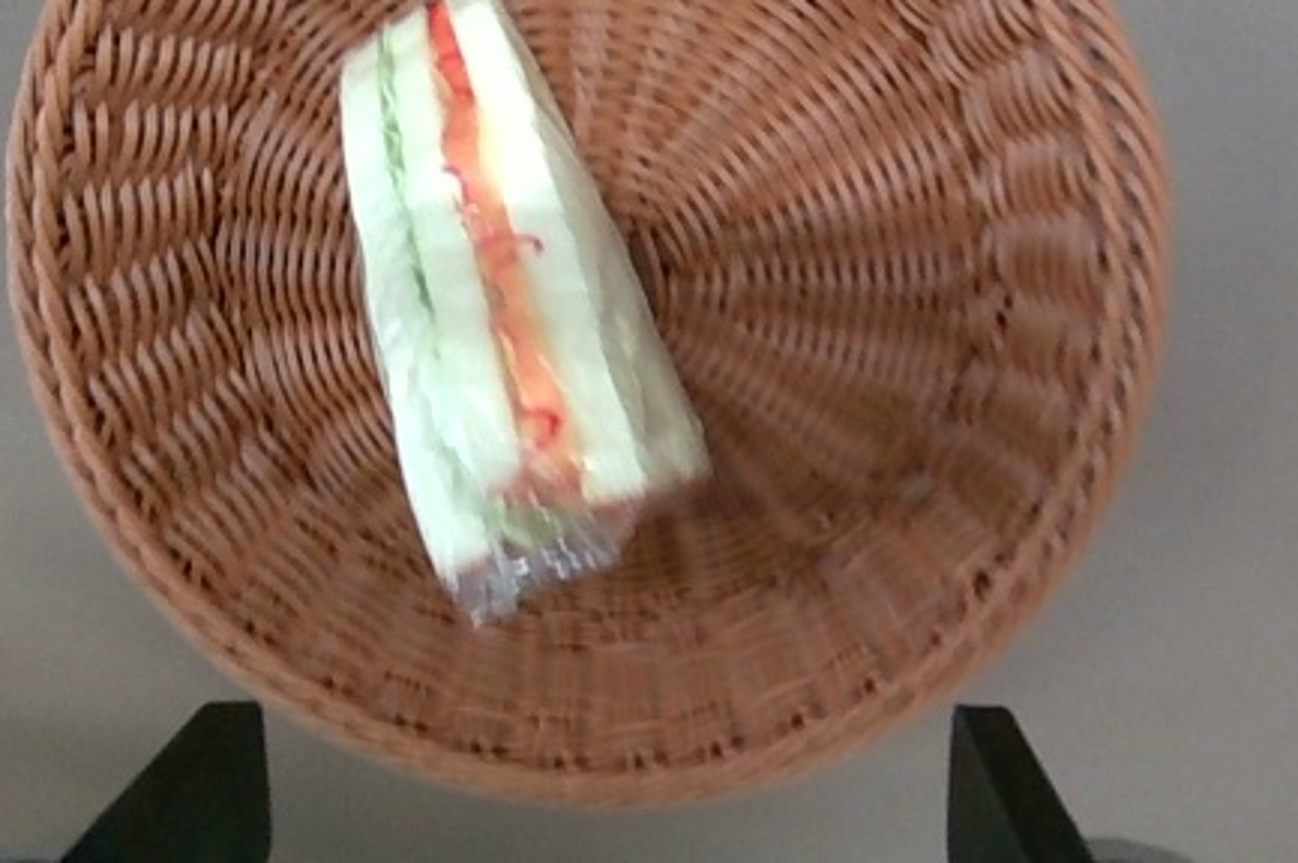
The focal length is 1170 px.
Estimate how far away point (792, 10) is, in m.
0.314
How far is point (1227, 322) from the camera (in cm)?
34.7
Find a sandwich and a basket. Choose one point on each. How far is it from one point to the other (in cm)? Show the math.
Sandwich: at (508, 307), depth: about 24.5 cm
Basket: at (936, 67), depth: about 31.8 cm
Difference across the image: about 12.5 cm
Depth difference = 31.8 - 24.5 = 7.3 cm
Total distance = sqrt(difference across the image^2 + depth difference^2) = sqrt(12.5^2 + 7.3^2) = 14.5 cm
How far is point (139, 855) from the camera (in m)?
0.115
